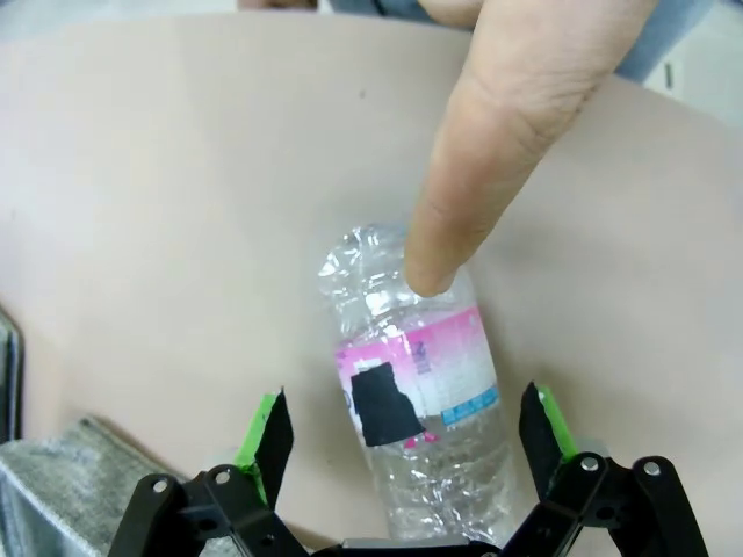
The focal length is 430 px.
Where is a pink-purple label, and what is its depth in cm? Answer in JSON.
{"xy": [439, 360], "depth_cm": 12.5}
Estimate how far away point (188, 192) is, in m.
0.212
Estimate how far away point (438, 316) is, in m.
0.128
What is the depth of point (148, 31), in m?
0.230
